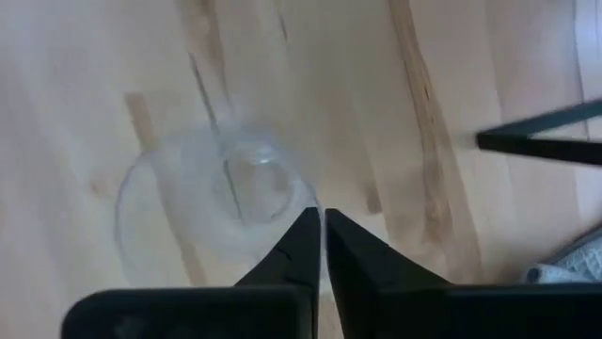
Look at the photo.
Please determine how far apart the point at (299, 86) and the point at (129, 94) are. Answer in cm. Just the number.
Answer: 9.9
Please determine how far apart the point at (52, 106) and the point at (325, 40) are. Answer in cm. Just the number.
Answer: 16.2
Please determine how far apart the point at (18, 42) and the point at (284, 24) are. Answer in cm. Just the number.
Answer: 14.7
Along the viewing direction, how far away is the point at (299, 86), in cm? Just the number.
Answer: 18.2
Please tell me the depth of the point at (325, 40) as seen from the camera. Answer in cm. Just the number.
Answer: 17.9
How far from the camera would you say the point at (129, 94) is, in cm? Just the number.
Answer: 17.5
